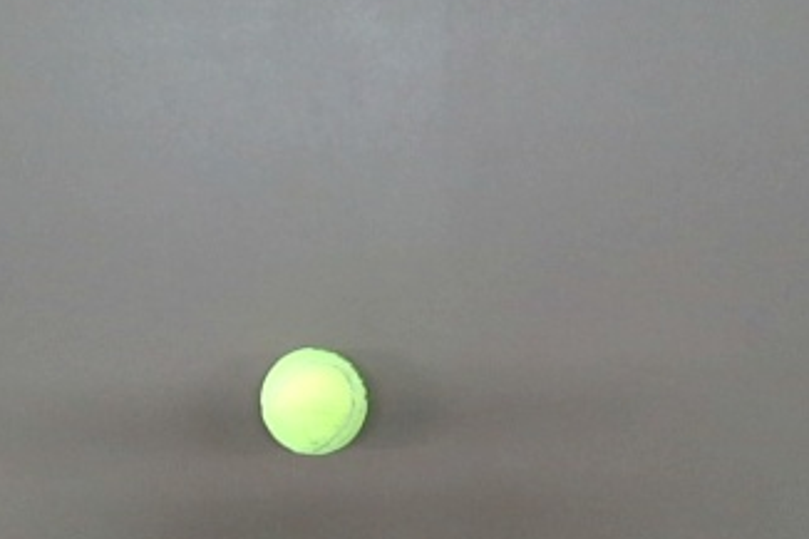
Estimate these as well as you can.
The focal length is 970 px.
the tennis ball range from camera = 22.9 inches.
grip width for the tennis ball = 2.5 inches.
